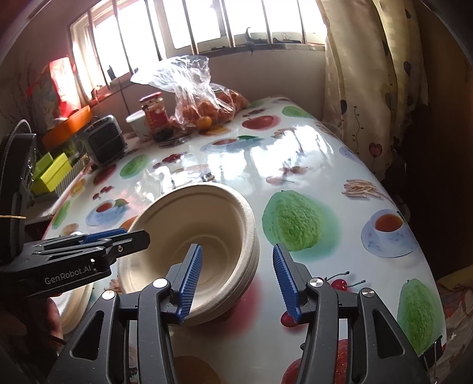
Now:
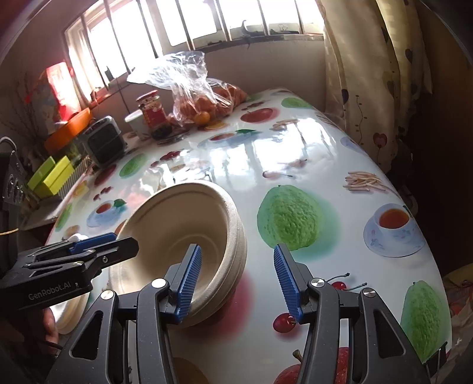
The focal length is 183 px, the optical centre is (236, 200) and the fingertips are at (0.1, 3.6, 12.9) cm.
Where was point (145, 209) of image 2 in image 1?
[157, 208]
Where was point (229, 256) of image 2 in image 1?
[247, 254]
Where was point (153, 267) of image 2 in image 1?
[160, 265]
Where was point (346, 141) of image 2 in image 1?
[344, 151]
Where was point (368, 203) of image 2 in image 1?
[365, 208]
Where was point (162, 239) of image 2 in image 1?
[170, 239]
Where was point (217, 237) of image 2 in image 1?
[228, 237]
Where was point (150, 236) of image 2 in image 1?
[159, 234]
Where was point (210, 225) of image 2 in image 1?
[222, 226]
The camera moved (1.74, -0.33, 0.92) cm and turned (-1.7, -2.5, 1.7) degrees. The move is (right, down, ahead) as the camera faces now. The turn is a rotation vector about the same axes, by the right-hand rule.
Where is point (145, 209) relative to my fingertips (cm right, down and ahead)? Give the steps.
Same point in image 1: (157, 208)
Lens distortion: too large to triangulate
Estimated depth ≈ 17.3 cm
Right of the camera ≈ -9.4 cm
Down from the camera ≈ 0.9 cm
Offset = (right, down, depth) - fingertips = (-9.4, 0.9, 17.3) - (0.1, 3.6, 12.9) = (-9.5, -2.7, 4.4) cm
If I closed now, would that point be between the fingertips? no
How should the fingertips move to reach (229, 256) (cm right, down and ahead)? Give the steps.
Same point in image 1: (247, 254)
Lens distortion: small
Without the rotation = (247, 254) rotated by (1.7, 2.5, -1.7) degrees = (256, 248)
Shift in x = 256 - 229 = 27 px
Pixels from centre = 256 - 236 = 20 px
Depth = (focal length · move right - pixels from centre · move ahead) / shift = (183 · 1.74 - 20 · 0.92) / 27 = (318.42 - 18.4) / 27 = 300.02 / 27 = 11.1 cm
Right of the camera = (x - centre x) · depth / focal length = (229 - 236) · 11.1 / 183 = -0.4 cm
Down from the camera = (y - centre y) · depth / focal length = (256 - 200) · 11.1 / 183 = 3.4 cm
Offset = (right, down, depth) - fingertips = (-0.4, 3.4, 11.1) - (0.1, 3.6, 12.9) = (-0.5, -0.2, -1.8) cm
If I closed now, would that point be between the fingertips? yes
